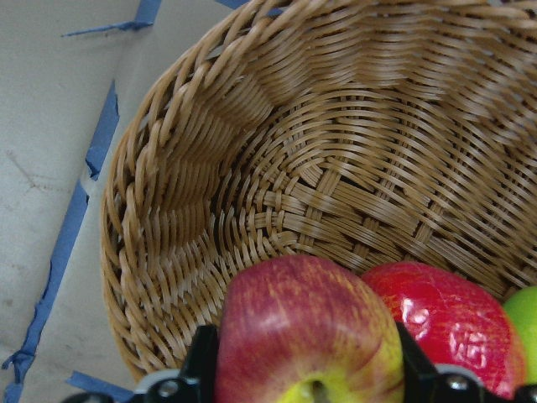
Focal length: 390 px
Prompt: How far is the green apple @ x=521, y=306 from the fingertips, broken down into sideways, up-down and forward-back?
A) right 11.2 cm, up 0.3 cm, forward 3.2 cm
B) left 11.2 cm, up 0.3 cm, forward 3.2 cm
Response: A

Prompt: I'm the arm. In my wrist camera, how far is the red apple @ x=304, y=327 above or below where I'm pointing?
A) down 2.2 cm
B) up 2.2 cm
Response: B

